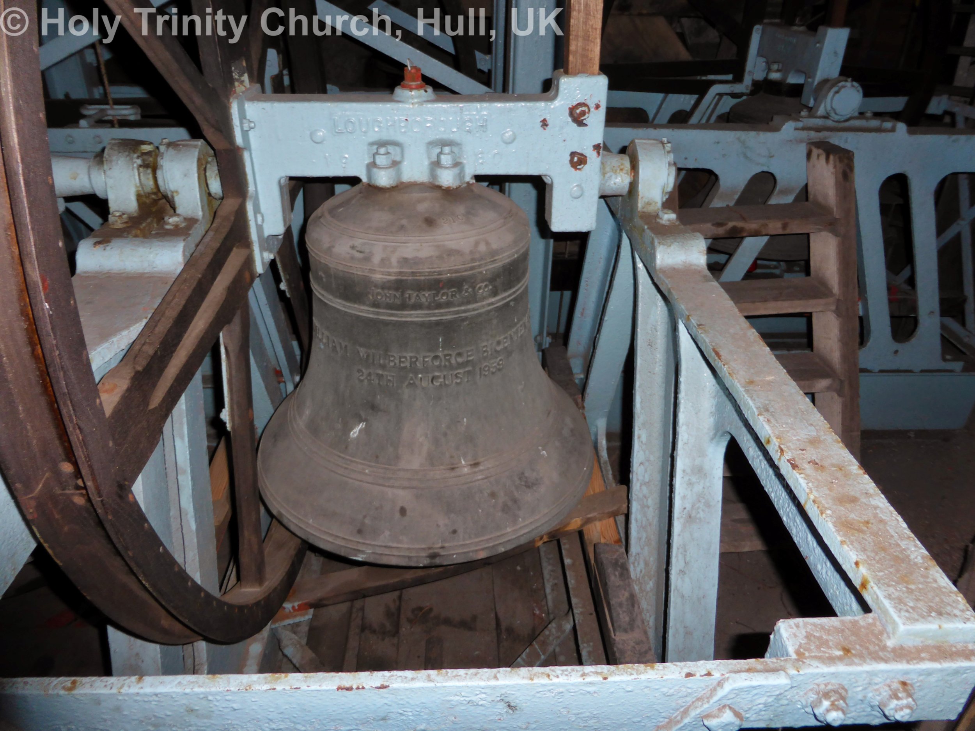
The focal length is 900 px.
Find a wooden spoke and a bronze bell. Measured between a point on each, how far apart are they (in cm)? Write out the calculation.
Wooden spoke: at (176, 339), depth ≈ 146.7 cm
Bronze bell: at (422, 386), depth ≈ 166.0 cm
Gap across the image ≈ 39.4 cm
Depth gap = 166.0 - 146.7 = 19.3 cm
Straight-line distance = √(gap across the image² + depth gap²) = √(39.4² + 19.3²) = 43.9 cm
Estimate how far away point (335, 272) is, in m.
1.597
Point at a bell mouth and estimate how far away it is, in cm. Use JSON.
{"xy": [424, 495], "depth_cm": 165.9}
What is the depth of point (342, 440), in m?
1.719
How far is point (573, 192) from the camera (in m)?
1.764
